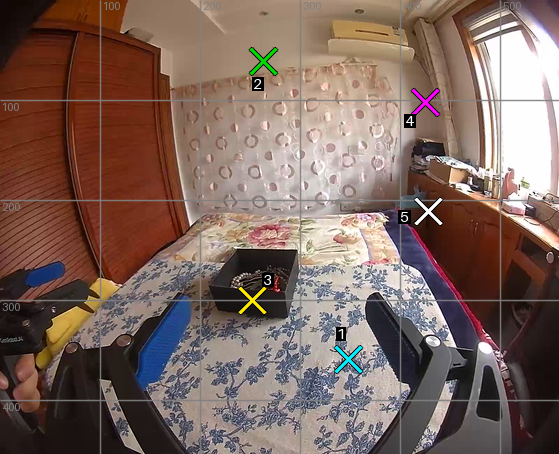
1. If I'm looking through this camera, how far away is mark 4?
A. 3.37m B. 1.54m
B. 1.54m
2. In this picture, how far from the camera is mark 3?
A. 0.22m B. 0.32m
B. 0.32m
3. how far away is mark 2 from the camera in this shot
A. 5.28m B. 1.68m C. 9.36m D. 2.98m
B. 1.68m
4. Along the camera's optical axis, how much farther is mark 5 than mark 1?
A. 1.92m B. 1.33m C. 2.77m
B. 1.33m
